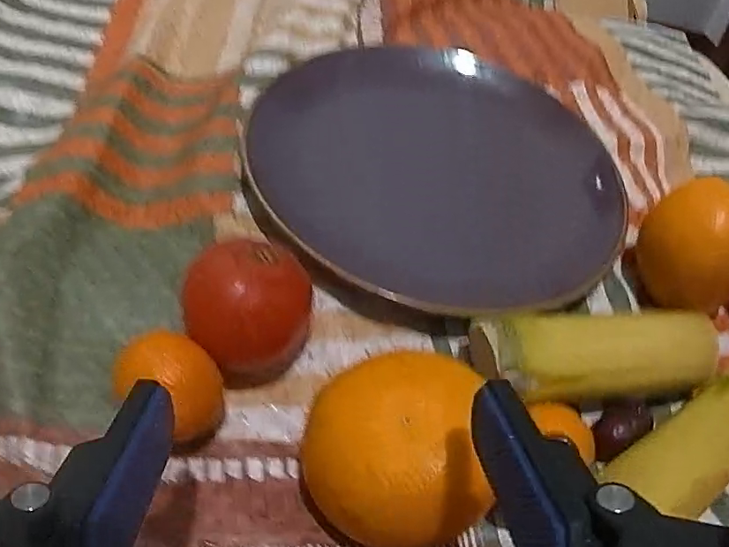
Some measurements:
If the red round tomato at (247, 295) slid into the small orange fruit at (699, 243), which way would the small orange fruit at (699, 243) get knocked from the camera's view, right or left?

right

Turning the picture a quarter turn counterclockwise, is the small orange fruit at (699, 243) then above or below the red round tomato at (247, 295)?

above

